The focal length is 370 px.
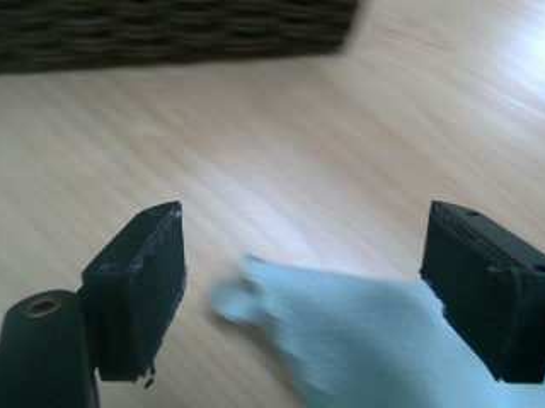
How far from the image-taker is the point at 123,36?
18.1 cm

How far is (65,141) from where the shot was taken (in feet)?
0.60

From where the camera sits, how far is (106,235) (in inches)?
6.51

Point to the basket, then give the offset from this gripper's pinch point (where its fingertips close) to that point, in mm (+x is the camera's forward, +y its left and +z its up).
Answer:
(125, 34), offset (68, 81, 89)

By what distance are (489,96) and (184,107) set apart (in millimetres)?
169

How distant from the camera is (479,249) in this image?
7.7 centimetres

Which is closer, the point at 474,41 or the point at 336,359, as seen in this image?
the point at 336,359

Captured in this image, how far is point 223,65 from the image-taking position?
20.5 centimetres

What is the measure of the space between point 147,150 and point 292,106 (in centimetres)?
7.8

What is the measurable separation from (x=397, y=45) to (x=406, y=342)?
0.545ft

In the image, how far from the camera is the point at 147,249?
0.248ft

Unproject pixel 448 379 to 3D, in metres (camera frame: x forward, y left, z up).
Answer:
(0.148, -0.071, -0.071)

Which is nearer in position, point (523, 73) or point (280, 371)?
point (280, 371)

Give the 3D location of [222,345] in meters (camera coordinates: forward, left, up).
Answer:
(0.151, 0.020, -0.058)

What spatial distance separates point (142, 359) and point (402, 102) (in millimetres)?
184

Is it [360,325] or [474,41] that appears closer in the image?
[360,325]

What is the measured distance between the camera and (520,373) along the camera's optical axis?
7.1 cm

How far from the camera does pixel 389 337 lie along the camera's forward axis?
155 mm
